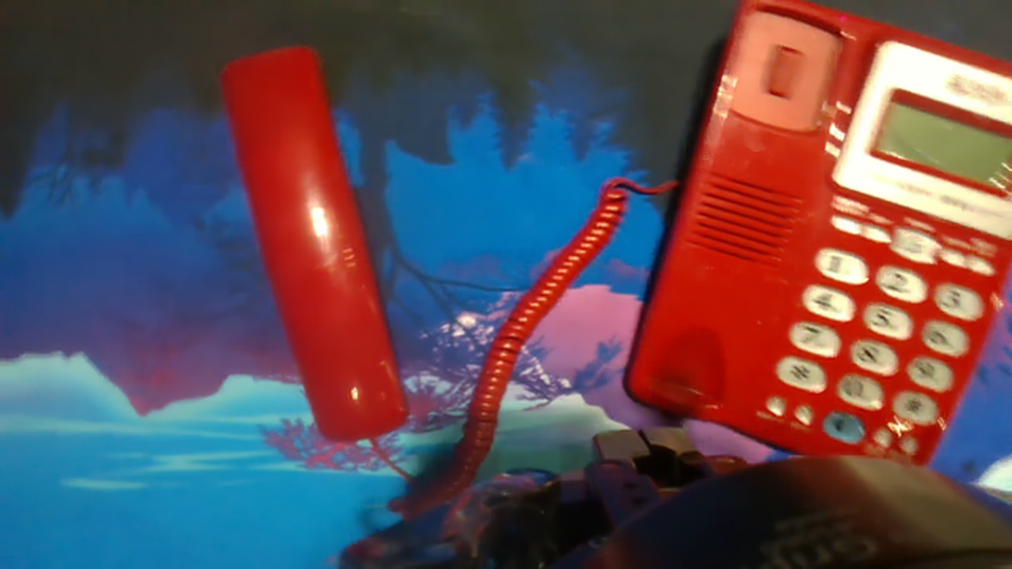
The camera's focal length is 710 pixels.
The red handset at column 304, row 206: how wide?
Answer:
Approximately 48 mm.
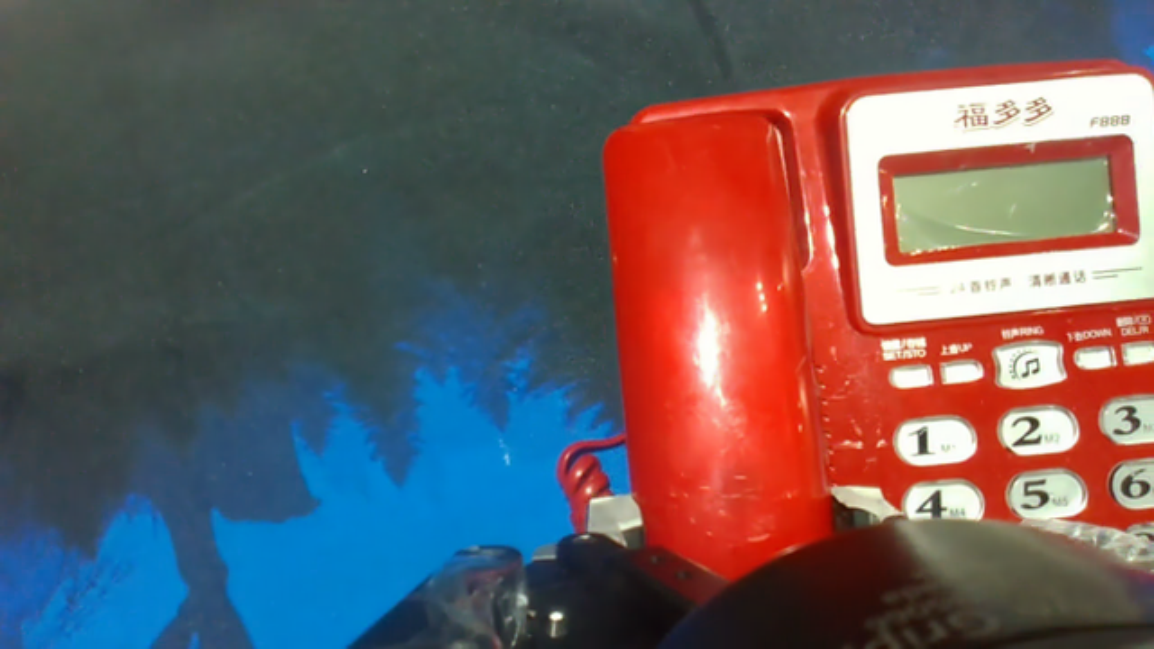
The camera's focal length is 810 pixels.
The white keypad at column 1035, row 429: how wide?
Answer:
Approximately 14 mm.
